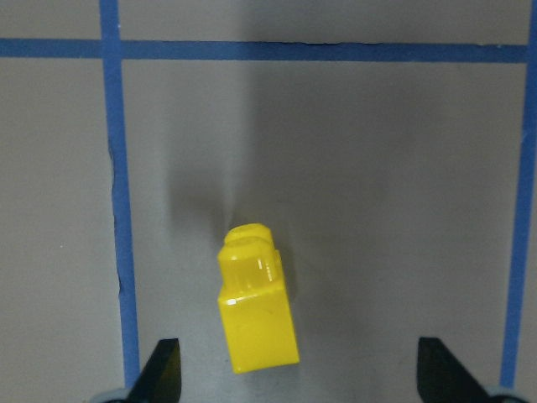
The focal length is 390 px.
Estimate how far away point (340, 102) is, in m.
0.21
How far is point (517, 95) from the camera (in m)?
0.22
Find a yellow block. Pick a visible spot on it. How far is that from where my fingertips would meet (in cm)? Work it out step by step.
Where the fingertips would meet: pixel (300, 342), depth ≈ 16.0 cm
Yellow block: pixel (252, 298), depth ≈ 17.6 cm
Forward = object depth − fingertip depth = 17.6 − 16.0 = 1.6 cm
Right of the fingertips ≈ -2.0 cm
Down from the fingertips ≈ -1.4 cm
Straight-line distance = √(forward² + right² + down²) = √(1.6² + (-2.0)² + (-1.4)²) = 2.9 cm
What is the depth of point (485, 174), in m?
0.22
